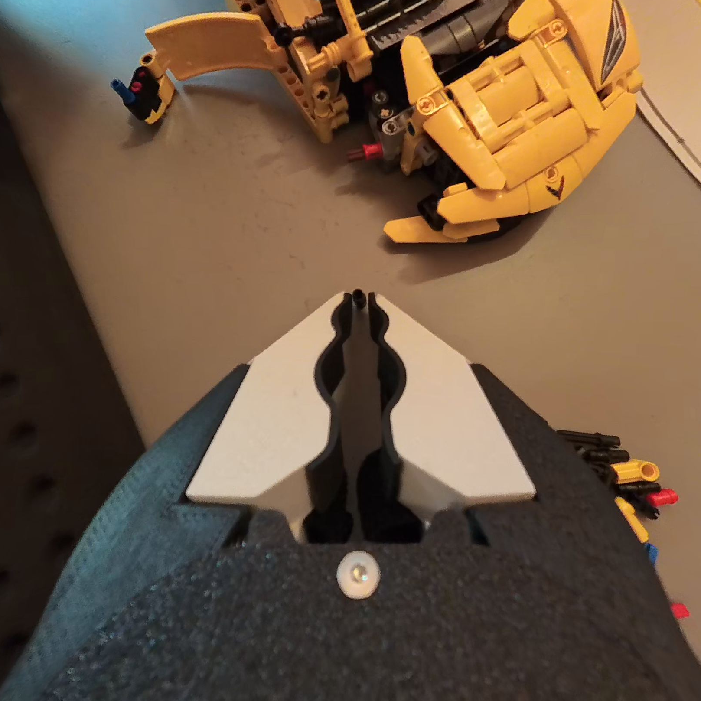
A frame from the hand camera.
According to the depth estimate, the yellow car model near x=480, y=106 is 12.8 centimeters from the camera.
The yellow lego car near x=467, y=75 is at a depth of 12.9 centimeters.
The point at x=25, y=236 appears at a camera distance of 15.8 centimeters.
